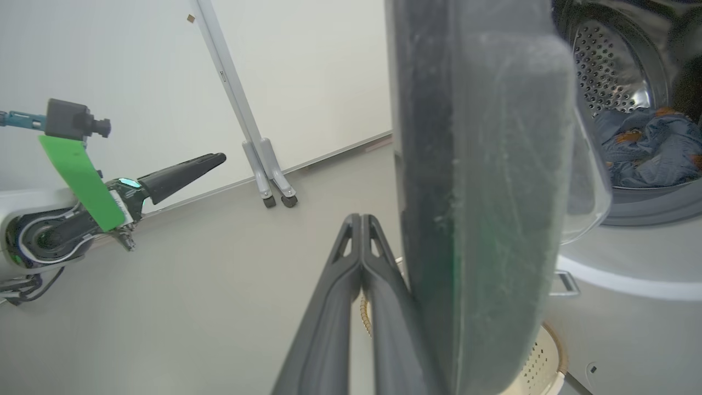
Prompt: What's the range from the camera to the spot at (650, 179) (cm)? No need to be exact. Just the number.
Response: 25

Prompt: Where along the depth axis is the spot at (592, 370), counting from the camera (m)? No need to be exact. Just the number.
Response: 0.36

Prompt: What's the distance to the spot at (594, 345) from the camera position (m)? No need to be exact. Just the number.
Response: 0.34

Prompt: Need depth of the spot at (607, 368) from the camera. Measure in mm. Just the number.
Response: 338

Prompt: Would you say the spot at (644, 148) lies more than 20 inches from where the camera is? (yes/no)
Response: No.

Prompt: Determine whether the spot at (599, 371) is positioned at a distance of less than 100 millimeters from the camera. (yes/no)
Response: No.

